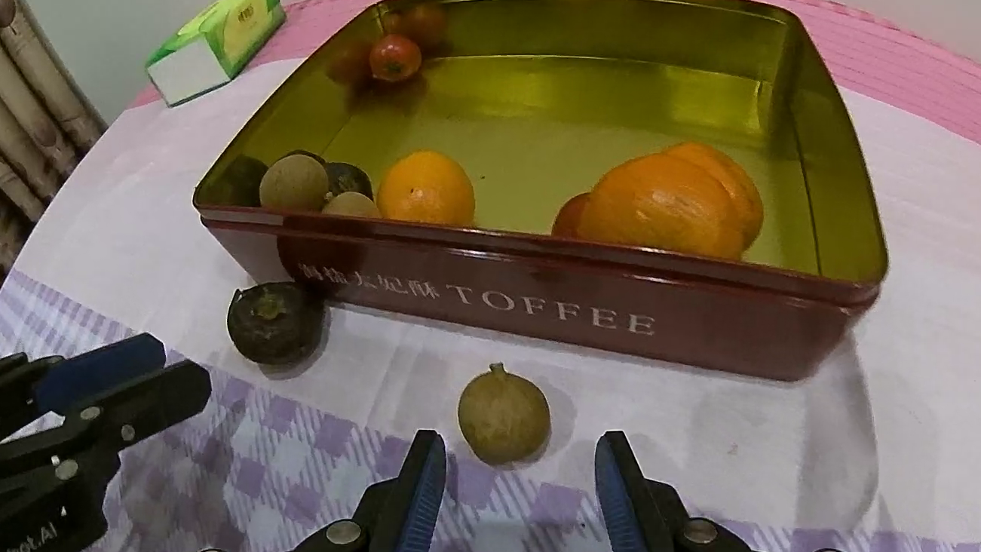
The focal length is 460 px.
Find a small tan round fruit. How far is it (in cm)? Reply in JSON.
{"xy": [503, 409], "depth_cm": 11.7}
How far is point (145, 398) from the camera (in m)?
0.104
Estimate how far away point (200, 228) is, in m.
0.212
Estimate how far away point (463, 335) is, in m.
0.154
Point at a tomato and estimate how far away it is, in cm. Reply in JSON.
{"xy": [393, 55], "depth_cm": 22.5}
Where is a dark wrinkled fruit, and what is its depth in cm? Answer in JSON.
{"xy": [277, 320], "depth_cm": 14.4}
